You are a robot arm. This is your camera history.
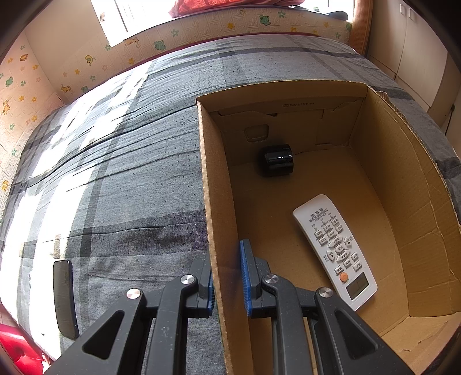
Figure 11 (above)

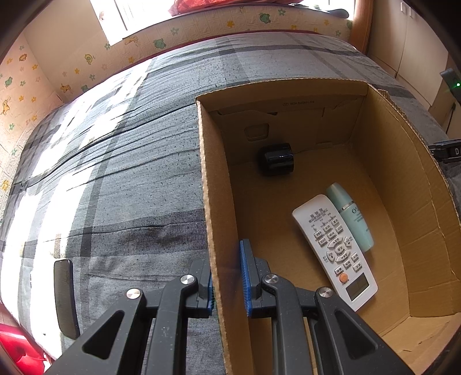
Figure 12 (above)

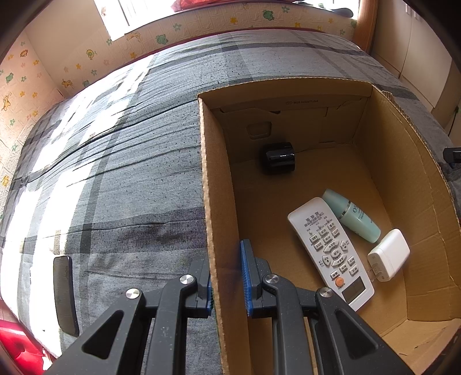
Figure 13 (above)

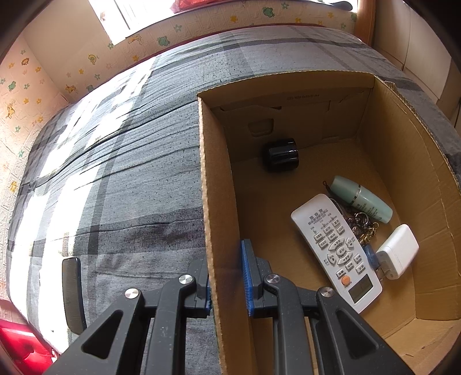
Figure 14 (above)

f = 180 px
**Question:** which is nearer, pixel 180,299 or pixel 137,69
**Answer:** Pixel 180,299.

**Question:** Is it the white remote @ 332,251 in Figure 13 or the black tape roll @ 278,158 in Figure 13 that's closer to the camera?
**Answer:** The white remote.

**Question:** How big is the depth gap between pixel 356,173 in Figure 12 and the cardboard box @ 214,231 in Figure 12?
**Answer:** ~4.3 inches.

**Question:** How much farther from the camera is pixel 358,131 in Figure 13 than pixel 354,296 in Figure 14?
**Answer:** 2.9 inches.

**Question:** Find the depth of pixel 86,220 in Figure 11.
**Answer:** ~9.7 inches.

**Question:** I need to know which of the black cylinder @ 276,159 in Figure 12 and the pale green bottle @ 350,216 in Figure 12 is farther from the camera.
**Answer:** The black cylinder.

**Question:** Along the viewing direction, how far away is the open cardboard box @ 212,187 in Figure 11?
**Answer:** ~4.3 inches.

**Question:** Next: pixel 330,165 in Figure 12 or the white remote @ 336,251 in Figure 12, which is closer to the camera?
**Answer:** The white remote @ 336,251 in Figure 12.

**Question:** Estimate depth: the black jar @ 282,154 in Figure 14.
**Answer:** ~7.5 inches.

